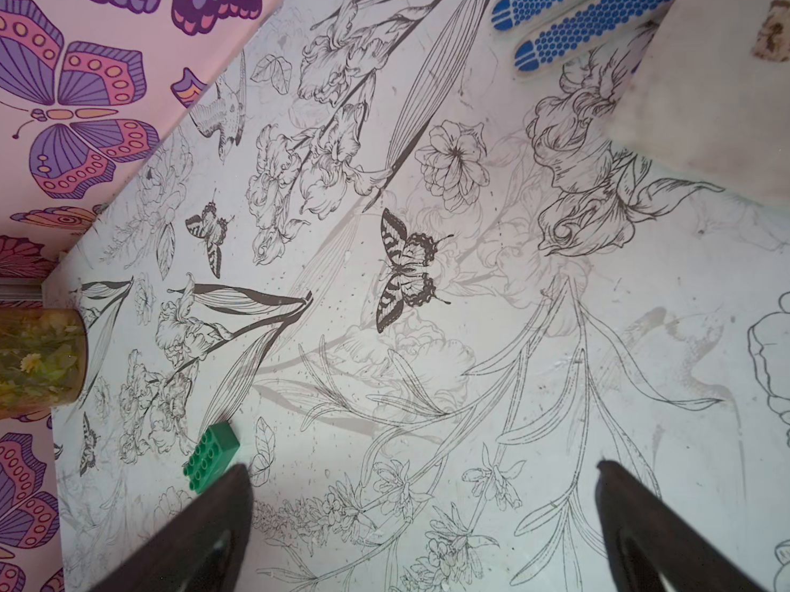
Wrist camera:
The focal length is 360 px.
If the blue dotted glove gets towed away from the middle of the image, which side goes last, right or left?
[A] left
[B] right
[A] left
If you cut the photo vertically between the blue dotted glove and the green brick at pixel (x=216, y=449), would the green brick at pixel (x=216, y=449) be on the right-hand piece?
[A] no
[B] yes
[A] no
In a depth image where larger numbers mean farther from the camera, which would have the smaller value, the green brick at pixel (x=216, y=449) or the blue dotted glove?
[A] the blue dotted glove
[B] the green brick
[A] the blue dotted glove
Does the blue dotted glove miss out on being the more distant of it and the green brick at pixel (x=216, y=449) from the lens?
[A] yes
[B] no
[A] yes
